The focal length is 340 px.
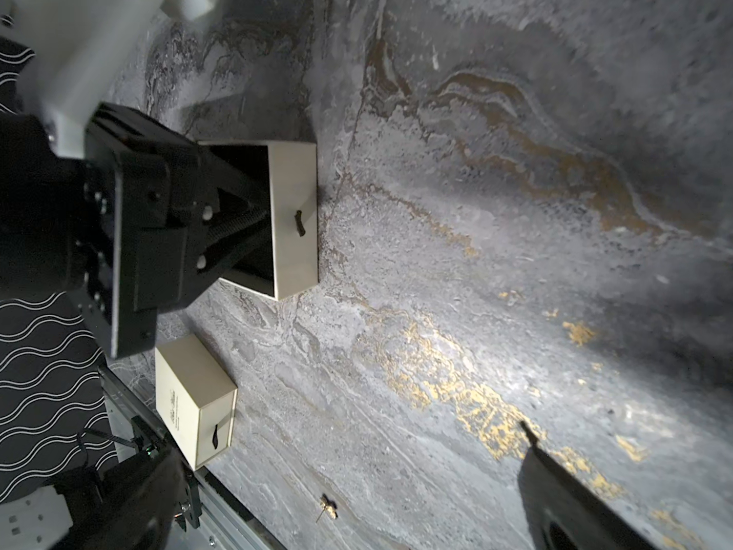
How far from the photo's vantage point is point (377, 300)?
0.18m

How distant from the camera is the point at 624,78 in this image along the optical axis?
10.2 centimetres

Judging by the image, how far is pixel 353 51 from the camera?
6.12 inches

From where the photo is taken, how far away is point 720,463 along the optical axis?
10.8 cm

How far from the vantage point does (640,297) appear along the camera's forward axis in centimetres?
11.1

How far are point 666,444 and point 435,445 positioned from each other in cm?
9.0

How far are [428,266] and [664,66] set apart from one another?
0.09 metres

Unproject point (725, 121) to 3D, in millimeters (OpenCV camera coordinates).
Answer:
(93, -37, 93)

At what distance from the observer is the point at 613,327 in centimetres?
11.7

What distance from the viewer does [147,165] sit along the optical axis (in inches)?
4.21

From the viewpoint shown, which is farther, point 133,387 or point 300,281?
point 133,387

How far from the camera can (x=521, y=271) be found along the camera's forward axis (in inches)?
5.16

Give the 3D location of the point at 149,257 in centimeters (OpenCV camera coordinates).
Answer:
(-7.5, -0.6, 11.6)

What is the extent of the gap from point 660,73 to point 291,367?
223 millimetres

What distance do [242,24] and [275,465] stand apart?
293 millimetres

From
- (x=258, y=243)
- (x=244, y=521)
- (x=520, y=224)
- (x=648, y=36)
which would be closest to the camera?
(x=648, y=36)

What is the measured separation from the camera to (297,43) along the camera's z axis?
0.572 feet

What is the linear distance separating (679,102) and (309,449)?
0.825ft

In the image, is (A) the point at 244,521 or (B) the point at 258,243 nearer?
(B) the point at 258,243

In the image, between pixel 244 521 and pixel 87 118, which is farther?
pixel 244 521

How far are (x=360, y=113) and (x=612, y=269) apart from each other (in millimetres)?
117

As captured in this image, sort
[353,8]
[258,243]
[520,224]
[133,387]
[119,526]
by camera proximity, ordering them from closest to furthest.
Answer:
[119,526], [520,224], [353,8], [258,243], [133,387]

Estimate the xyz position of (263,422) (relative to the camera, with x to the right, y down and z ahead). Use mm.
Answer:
(-86, 112, 279)
